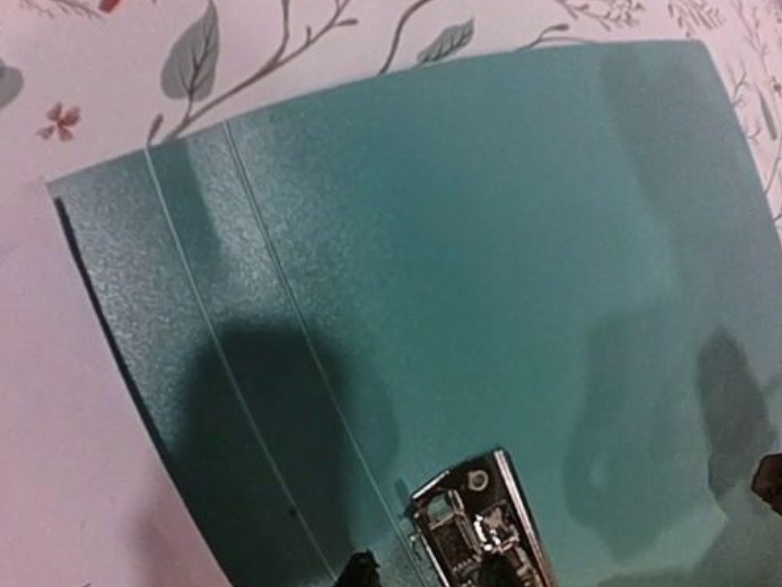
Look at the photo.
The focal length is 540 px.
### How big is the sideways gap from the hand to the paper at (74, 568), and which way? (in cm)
left: 8.1 centimetres

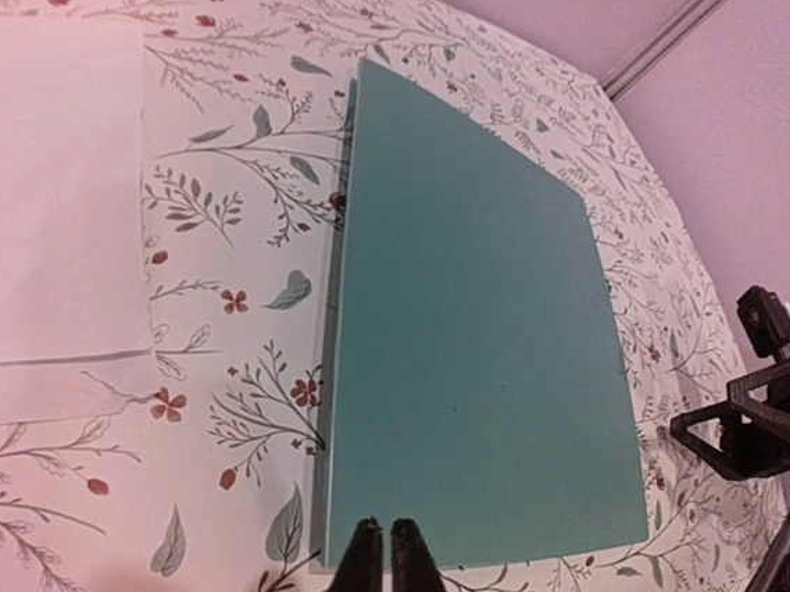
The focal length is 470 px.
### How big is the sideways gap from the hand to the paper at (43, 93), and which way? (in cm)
left: 17.9 centimetres

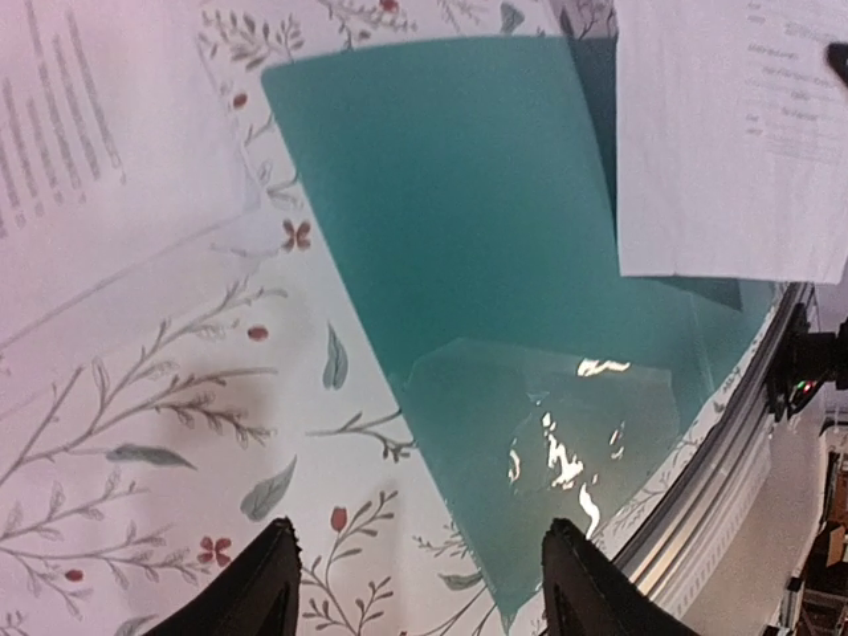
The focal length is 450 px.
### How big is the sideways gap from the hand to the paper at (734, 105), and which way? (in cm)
right: 19.5 centimetres

